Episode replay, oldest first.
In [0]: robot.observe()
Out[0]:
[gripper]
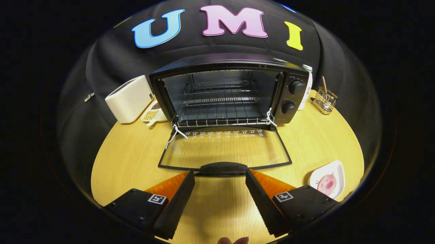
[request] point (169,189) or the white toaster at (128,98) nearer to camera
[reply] Going with point (169,189).
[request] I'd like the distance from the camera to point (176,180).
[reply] Depth: 111 mm.
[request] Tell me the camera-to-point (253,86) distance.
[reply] Somewhere near 357 mm.
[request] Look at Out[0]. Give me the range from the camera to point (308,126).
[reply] I'd say 282 mm.
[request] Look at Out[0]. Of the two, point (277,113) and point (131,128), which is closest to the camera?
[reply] Point (277,113) is in front.
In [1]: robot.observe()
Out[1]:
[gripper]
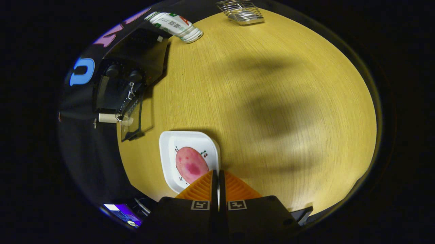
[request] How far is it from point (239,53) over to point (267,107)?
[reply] It's about 122 mm.
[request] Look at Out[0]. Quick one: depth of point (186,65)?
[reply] The camera is 165 mm from point (186,65).
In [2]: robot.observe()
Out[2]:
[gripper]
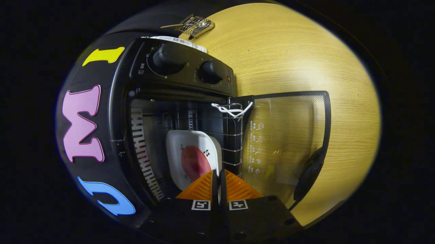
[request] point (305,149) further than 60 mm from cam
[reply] Yes.
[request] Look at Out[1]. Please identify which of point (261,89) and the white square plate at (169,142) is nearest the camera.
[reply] Point (261,89), by the look of it.
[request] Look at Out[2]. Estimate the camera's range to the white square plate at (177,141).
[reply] It's roughly 209 mm from the lens.
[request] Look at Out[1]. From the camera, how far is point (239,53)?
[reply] I'd say 153 mm.
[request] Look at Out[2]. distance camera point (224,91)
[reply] 167 mm or so.
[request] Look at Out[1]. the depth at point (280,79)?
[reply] The depth is 130 mm.
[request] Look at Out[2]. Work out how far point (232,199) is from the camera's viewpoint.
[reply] It's 74 mm away.
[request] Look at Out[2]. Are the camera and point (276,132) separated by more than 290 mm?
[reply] No.
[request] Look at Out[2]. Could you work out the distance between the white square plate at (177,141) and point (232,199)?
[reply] approx 169 mm
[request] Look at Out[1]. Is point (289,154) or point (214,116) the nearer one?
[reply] Pretty sure it's point (289,154).
